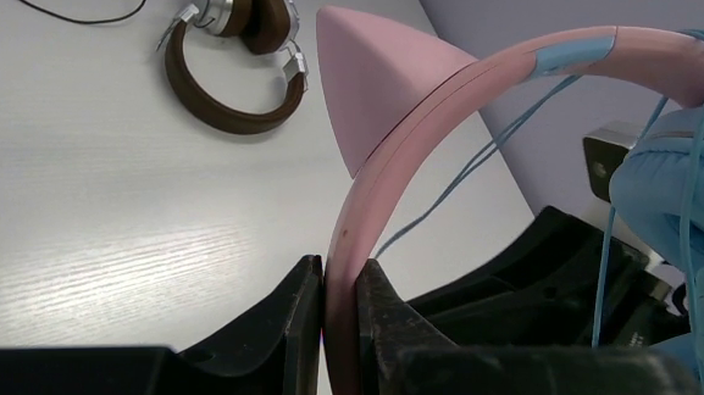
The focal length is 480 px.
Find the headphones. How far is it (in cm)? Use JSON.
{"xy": [231, 5], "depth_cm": 50.1}
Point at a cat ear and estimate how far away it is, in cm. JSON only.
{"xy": [381, 66], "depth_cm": 13.3}
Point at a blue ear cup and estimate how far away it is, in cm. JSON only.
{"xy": [646, 185], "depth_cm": 14.1}
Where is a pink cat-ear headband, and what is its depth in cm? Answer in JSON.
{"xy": [399, 88], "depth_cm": 13.0}
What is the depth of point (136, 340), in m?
0.357
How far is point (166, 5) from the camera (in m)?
0.520
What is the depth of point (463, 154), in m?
0.740
